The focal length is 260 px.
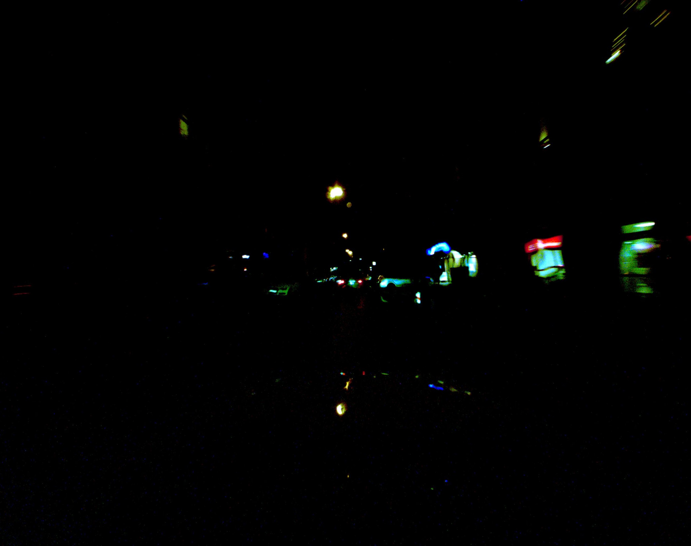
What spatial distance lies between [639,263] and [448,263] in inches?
663

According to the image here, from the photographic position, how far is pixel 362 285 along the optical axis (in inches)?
828

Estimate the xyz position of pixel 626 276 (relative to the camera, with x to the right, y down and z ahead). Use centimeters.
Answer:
(1087, 18, 1020)

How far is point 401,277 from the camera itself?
2166 cm

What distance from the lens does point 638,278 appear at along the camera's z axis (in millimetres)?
10458

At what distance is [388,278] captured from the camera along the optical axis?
21.7 metres

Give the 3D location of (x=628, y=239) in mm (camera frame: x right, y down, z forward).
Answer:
(10868, -1245, 10106)

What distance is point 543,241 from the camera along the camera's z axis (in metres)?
14.5

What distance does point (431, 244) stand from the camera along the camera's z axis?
1647 inches

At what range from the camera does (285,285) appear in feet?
58.6

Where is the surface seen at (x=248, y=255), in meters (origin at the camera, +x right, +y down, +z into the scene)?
(-8.37, -1.27, 21.32)

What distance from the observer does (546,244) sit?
46.9 ft

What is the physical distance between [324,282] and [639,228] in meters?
35.0

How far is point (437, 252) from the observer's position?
32.7 metres
